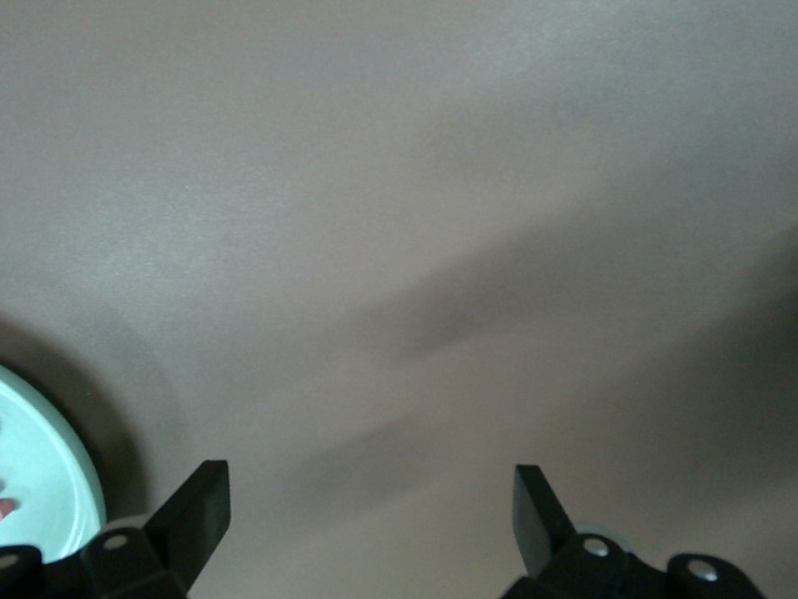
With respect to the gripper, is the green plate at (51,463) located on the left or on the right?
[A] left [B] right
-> A
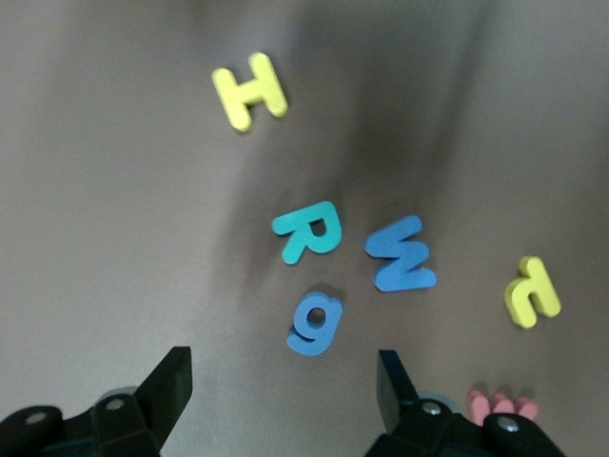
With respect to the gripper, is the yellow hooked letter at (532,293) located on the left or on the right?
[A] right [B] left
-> A
